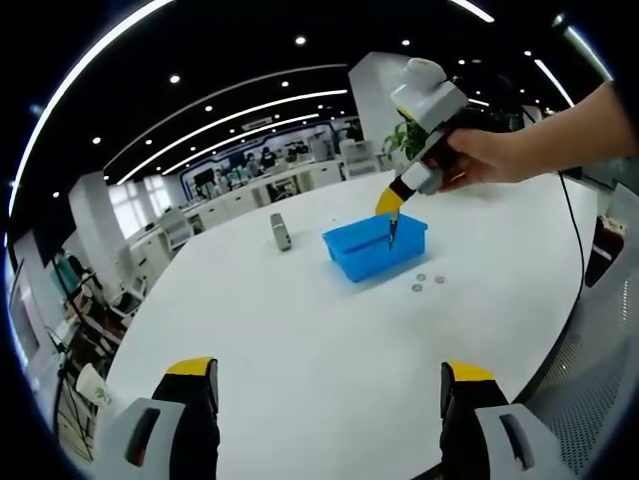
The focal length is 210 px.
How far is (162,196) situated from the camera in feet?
14.065

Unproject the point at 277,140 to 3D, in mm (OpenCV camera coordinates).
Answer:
(-1370, -3023, 4572)

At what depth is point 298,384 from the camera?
0.205m

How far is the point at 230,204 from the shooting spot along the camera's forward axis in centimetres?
242.6

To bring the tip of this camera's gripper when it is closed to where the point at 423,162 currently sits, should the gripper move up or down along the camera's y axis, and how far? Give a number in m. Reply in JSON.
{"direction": "up", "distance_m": 0.159}

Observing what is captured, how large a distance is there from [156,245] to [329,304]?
3107mm

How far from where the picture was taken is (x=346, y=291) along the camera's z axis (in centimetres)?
32.8

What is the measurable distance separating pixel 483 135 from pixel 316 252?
387 mm

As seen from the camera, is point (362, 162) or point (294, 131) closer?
point (362, 162)

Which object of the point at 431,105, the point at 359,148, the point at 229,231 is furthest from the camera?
the point at 359,148

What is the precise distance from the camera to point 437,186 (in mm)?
202

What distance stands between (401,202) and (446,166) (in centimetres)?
6.9

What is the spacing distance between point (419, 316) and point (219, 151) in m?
5.945

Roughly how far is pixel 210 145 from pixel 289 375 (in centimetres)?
599.5

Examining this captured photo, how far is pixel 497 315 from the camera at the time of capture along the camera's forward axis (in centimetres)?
20.3

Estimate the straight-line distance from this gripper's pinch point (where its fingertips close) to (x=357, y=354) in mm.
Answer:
123

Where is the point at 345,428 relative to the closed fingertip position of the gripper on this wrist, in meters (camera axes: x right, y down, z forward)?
(0.010, 0.098, 0.035)

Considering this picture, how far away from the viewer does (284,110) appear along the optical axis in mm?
4091

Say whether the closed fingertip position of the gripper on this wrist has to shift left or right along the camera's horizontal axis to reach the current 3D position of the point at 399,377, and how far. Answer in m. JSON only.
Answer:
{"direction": "right", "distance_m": 0.067}

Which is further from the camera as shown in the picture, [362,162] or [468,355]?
[362,162]

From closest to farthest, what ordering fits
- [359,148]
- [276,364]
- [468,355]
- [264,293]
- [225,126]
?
[468,355] < [276,364] < [264,293] < [359,148] < [225,126]

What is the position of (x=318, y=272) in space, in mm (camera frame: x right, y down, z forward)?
(-25, 22, 393)

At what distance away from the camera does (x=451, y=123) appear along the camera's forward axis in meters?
0.153

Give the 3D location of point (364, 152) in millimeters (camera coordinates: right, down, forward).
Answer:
(481, -1548, 2718)

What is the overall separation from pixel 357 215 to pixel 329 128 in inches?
206.96

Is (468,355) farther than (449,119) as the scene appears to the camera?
Yes

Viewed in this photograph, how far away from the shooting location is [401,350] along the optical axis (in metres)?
0.214
